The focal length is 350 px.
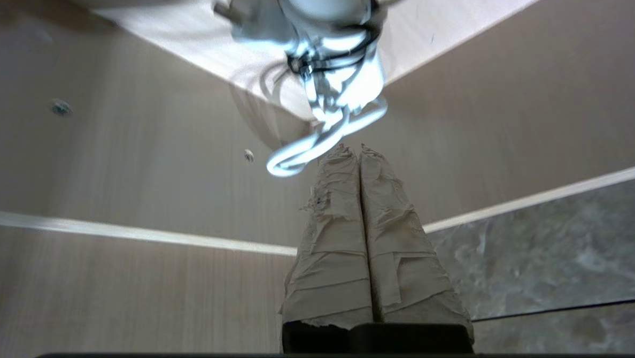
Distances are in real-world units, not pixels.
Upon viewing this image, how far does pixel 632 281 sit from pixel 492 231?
3.96 inches

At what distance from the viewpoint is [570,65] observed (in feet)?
0.61

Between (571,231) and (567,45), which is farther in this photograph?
(571,231)

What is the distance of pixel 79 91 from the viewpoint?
0.18 meters

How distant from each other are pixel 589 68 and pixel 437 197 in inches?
4.22

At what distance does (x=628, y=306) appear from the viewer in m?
0.24

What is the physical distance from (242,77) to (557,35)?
20.7 cm

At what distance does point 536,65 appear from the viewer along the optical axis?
0.20 meters

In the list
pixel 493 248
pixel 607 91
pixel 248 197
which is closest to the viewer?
pixel 607 91

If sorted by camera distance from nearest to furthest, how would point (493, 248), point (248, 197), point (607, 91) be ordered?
point (607, 91)
point (248, 197)
point (493, 248)

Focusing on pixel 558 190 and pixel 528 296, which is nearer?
pixel 558 190

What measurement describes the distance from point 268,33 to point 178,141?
0.312 ft

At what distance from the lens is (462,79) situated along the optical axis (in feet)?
0.74

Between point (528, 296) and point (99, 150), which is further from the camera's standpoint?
point (528, 296)

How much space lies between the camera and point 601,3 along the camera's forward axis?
186mm

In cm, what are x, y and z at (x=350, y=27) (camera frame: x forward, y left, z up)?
(15.7, -1.5, 7.0)

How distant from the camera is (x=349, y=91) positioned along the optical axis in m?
0.20

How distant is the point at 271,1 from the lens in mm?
155

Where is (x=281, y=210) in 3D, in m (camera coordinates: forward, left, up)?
(0.255, 0.026, -0.023)

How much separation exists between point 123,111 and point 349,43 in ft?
0.43

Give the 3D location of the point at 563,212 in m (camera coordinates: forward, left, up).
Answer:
(0.277, -0.204, -0.028)

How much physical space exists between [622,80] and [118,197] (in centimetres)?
26.9

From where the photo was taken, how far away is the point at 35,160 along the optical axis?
17.3 cm
